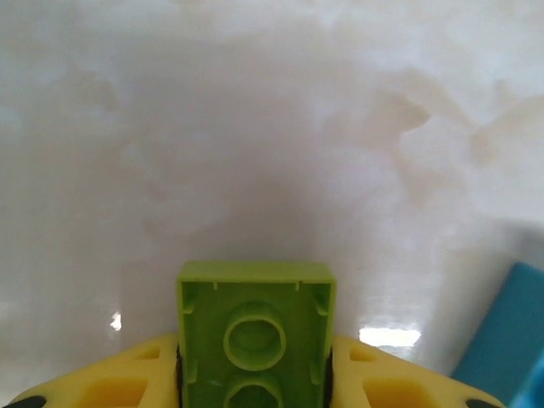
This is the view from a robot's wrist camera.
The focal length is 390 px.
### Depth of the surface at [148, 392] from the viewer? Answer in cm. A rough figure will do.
6

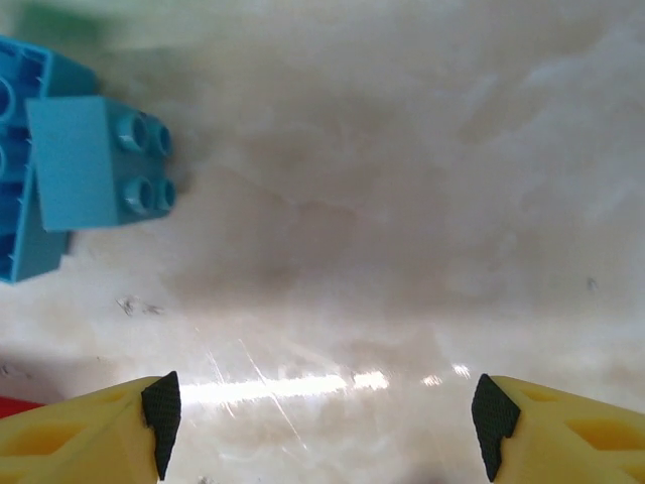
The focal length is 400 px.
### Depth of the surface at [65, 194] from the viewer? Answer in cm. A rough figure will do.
10

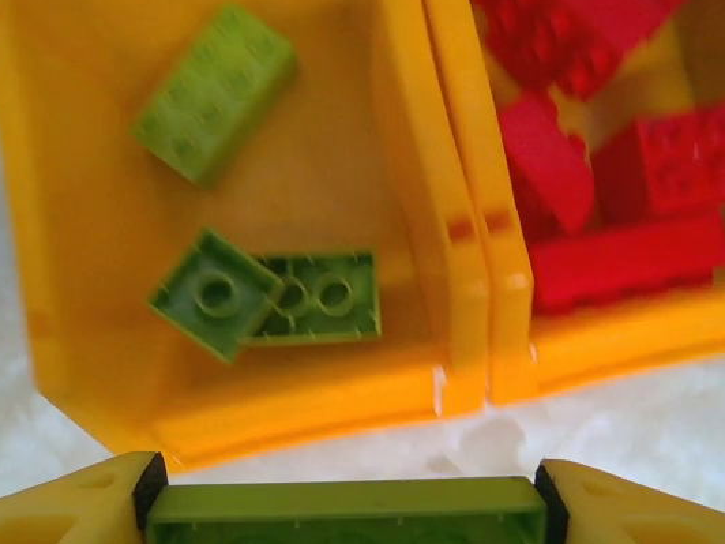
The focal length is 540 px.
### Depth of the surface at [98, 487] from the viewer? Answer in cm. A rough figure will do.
8

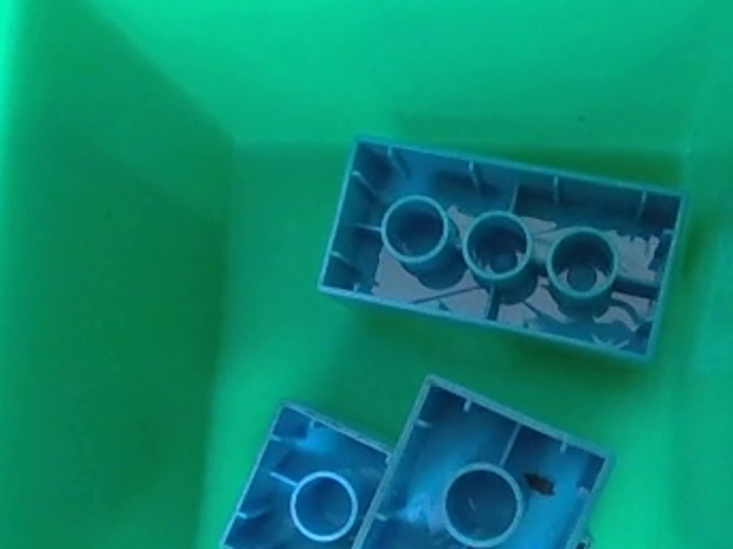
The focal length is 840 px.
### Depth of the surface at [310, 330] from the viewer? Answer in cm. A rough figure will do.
19

